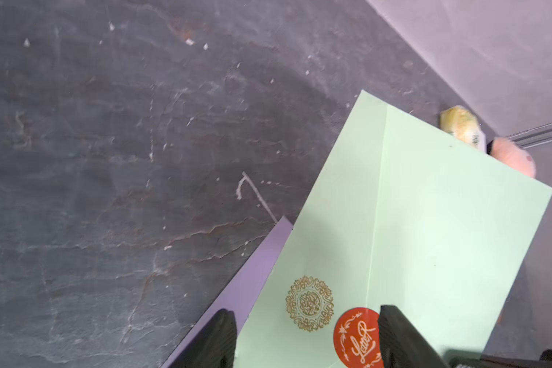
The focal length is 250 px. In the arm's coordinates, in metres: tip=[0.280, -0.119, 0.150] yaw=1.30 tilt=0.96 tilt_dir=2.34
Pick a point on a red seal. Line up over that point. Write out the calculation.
Red seal: pixel (357, 340)
Spot straight below the gripper: (262, 312)
Offset right in the picture ≈ 0.038 m
Offset up in the picture ≈ -0.012 m
Picture right, in the arm's axes = (cos(yaw), sin(yaw)) = (cos(1.30), sin(1.30)) = (0.267, 0.964)
Picture up, in the arm's axes = (-sin(yaw), cos(yaw)) = (-0.964, 0.267)
Move = offset right × picture right + offset up × picture up = 0.038 × (0.267, 0.964) + (-0.012) × (-0.964, 0.267) = (0.022, 0.033) m
New position = tip + move = (0.280, -0.119) + (0.022, 0.033) = (0.302, -0.086) m
Distance to move = √(0.022² + 0.033²) = 0.040 m
Lined up to begin with (within 0.02 m)? 0.040 ≥ 0.02, so no
